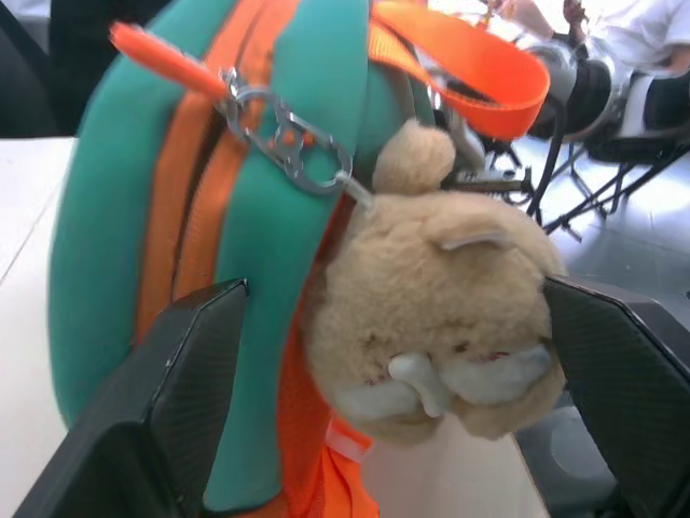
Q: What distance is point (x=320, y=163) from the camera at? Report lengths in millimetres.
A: Looks like 103 millimetres.
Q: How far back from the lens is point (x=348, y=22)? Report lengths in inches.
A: Its depth is about 4.5 inches.
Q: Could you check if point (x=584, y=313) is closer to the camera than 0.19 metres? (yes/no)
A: Yes
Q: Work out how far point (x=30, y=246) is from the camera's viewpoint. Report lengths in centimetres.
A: I'd estimate 42.0 centimetres.
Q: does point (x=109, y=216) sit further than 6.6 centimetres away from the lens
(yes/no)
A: Yes
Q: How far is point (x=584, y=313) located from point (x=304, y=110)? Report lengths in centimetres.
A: It's about 7.7 centimetres.
